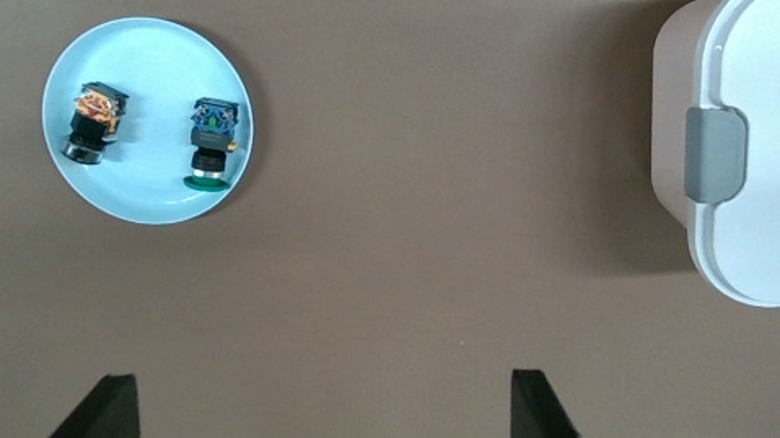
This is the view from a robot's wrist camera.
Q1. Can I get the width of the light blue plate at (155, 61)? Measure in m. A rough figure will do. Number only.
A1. 0.18

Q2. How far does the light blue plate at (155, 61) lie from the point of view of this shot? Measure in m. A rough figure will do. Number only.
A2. 0.55

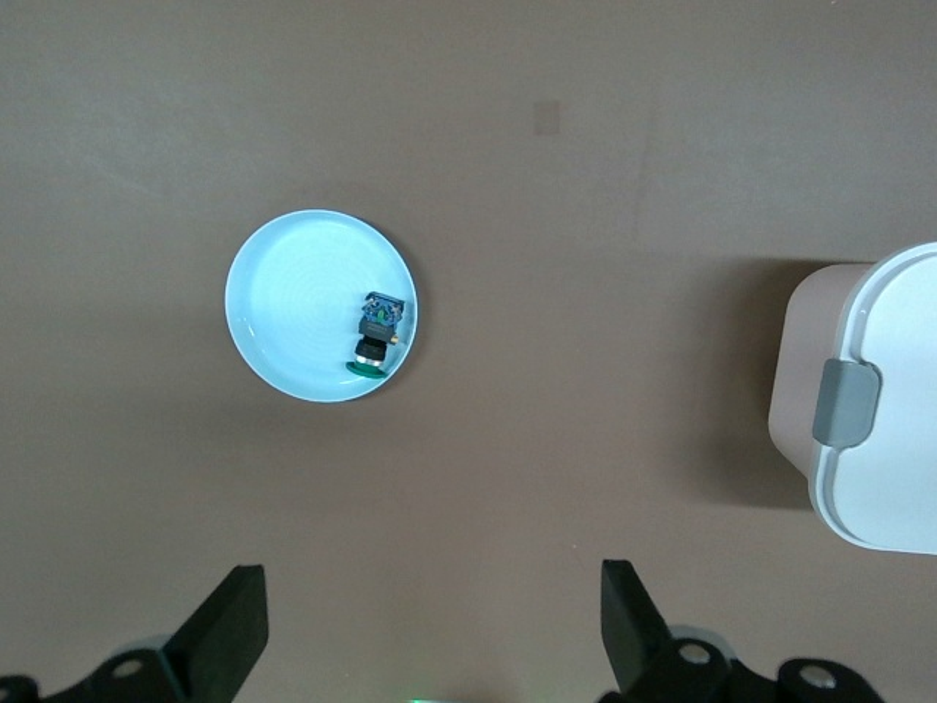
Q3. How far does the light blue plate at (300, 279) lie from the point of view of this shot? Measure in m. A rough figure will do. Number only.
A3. 0.55

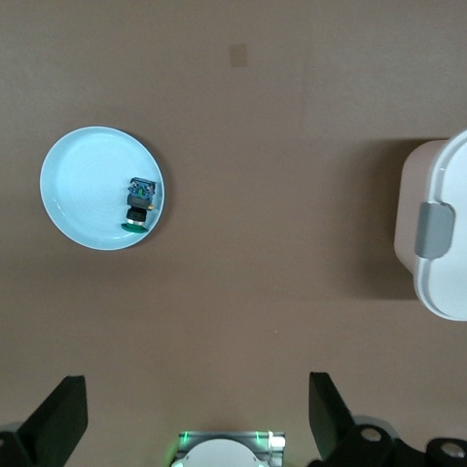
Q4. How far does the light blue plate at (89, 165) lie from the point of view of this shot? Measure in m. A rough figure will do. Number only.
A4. 0.56

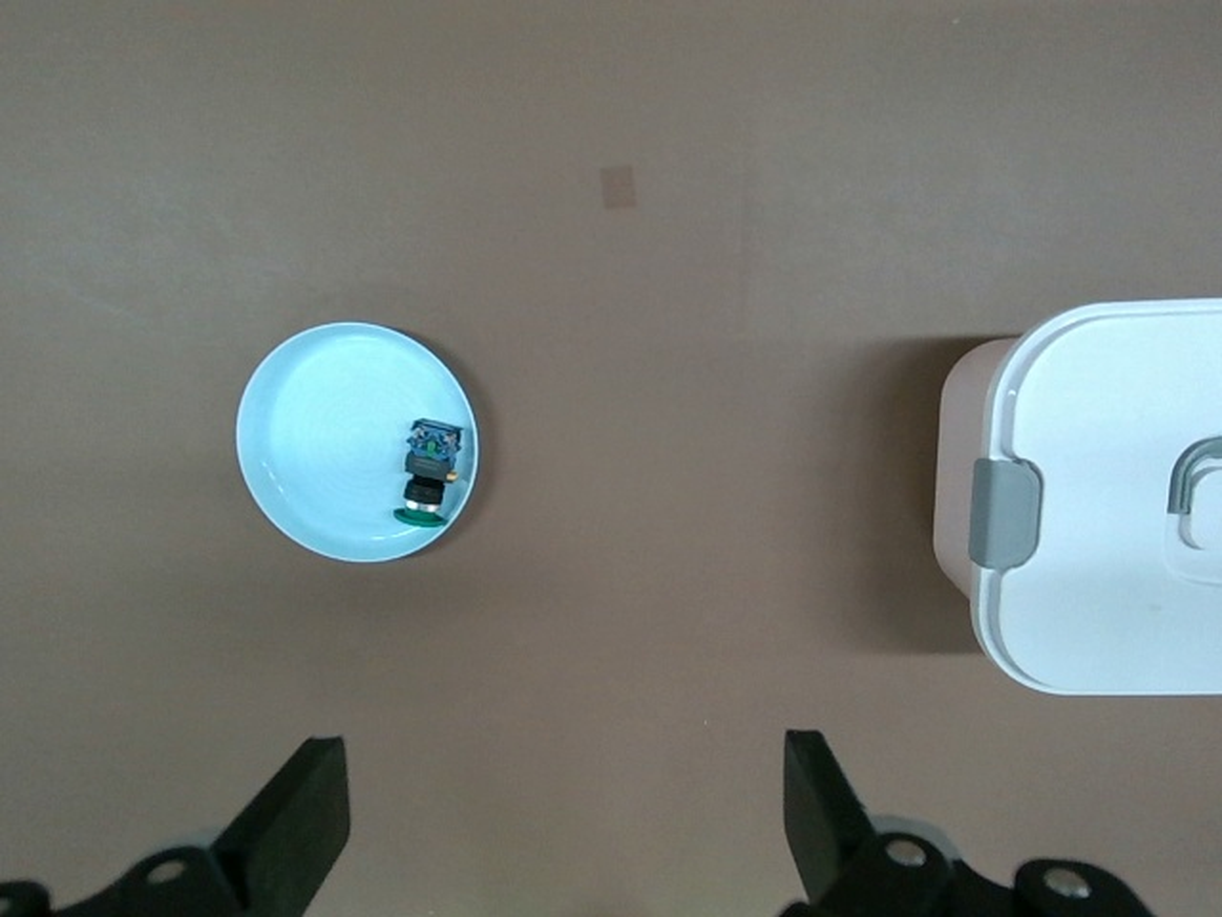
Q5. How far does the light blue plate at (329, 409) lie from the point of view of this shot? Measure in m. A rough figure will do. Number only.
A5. 0.57

